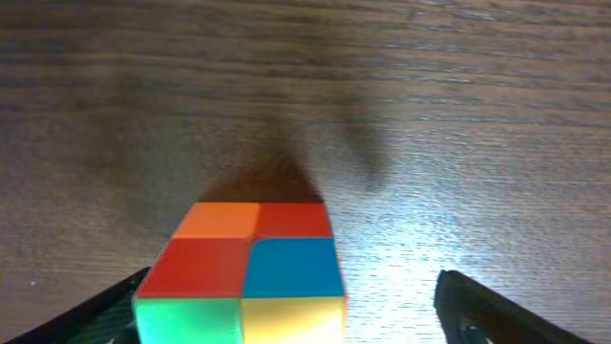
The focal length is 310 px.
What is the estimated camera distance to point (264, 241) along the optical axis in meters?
0.09

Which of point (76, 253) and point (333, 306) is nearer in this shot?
point (333, 306)

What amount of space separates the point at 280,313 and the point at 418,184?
0.07 meters

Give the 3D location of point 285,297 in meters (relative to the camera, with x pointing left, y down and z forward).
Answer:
(0.004, 0.029, 0.070)

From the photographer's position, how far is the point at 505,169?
0.12 m

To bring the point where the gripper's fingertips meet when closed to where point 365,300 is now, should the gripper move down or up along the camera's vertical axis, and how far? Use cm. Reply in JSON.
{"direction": "down", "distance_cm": 2.2}

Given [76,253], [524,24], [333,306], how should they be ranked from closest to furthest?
[333,306] → [524,24] → [76,253]

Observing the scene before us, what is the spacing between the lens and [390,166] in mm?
114

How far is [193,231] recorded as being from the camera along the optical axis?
9.6cm

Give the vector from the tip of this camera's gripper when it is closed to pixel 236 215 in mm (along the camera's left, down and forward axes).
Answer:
(23, -19, 13)

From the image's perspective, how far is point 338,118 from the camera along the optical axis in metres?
0.11

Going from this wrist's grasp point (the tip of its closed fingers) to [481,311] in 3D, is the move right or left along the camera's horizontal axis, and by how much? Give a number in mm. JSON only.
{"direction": "right", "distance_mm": 43}

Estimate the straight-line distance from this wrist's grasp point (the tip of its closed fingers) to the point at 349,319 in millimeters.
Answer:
59

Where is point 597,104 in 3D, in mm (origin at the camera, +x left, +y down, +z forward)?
(-104, -23, 108)

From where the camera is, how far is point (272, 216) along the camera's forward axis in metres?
0.11

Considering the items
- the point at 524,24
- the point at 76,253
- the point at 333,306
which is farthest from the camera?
the point at 76,253

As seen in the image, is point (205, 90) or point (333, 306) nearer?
point (333, 306)

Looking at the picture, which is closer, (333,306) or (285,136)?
(333,306)

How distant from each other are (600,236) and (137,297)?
0.17 meters

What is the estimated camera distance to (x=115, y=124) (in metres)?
0.11

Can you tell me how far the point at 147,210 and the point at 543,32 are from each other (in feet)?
0.50

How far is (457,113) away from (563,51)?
38mm

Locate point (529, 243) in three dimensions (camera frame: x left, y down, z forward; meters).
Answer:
(-0.094, 0.030, 0.128)

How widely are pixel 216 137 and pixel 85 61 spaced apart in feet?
0.15

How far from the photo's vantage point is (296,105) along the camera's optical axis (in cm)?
10.6

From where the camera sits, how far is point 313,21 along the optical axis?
0.317ft

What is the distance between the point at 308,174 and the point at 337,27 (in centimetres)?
5.0
